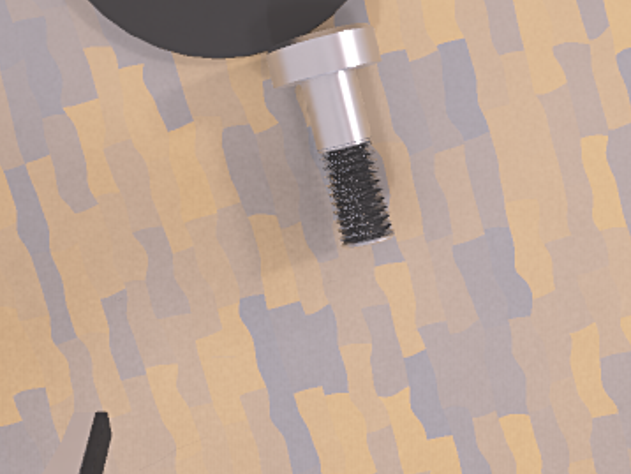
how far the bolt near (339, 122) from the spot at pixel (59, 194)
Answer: 88 mm
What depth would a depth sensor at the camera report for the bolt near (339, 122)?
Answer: 249 mm
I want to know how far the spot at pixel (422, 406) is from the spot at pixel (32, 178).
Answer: 135 mm
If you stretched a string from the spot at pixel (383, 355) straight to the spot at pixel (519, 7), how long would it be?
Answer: 108 mm
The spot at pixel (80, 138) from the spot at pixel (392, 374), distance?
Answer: 117 mm
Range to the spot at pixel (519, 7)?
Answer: 267 mm
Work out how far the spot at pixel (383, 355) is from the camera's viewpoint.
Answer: 280 mm
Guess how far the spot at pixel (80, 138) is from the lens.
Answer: 272 mm
